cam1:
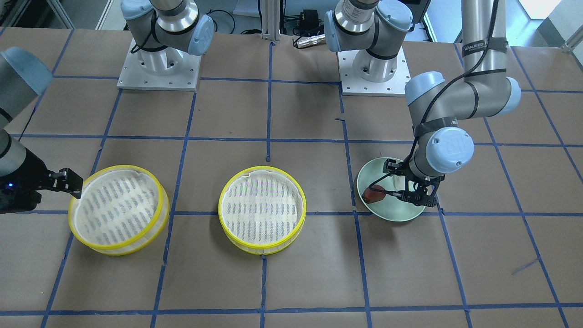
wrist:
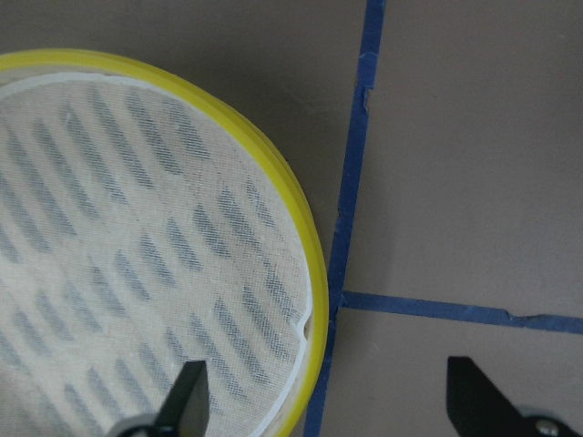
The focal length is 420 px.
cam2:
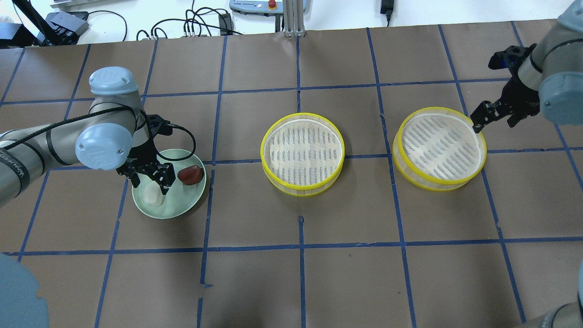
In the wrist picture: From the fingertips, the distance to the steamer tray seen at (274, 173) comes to 8 centimeters.
